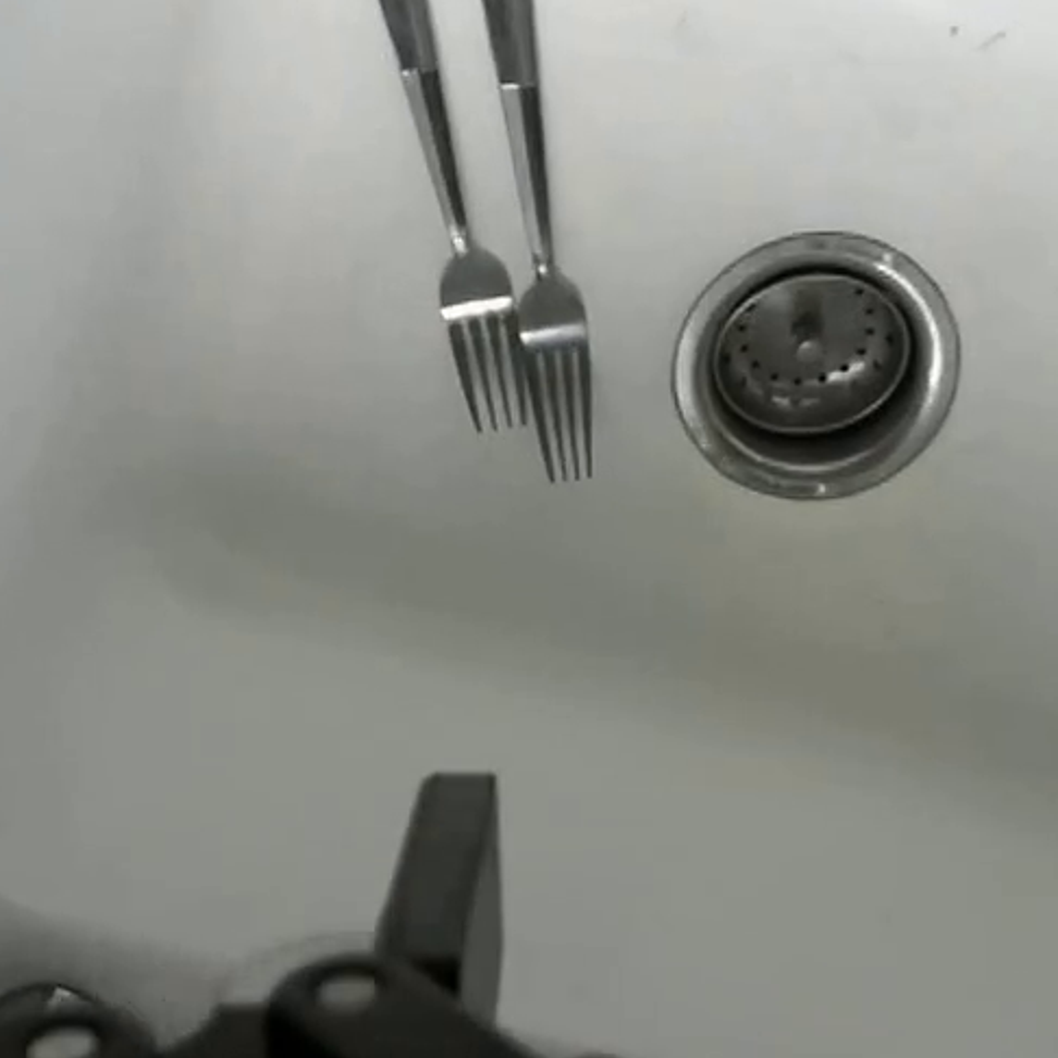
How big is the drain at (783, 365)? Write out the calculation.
True span ≈ 11.2 cm
Edges: (675, 365), (954, 365)
Apparent span = 954 − 675 = 279 px
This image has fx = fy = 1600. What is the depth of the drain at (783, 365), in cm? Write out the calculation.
Distance from the camera = focal length × true span / apparent span = 1600 × 11.2 / 279 = 64.2 cm
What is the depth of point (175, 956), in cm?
54.1
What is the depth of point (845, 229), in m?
0.61
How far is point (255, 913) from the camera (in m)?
0.56
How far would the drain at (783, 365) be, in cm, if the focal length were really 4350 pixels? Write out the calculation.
Distance from the camera = focal length × true span / apparent span = 4350 × 11.2 / 279 = 174.6 cm
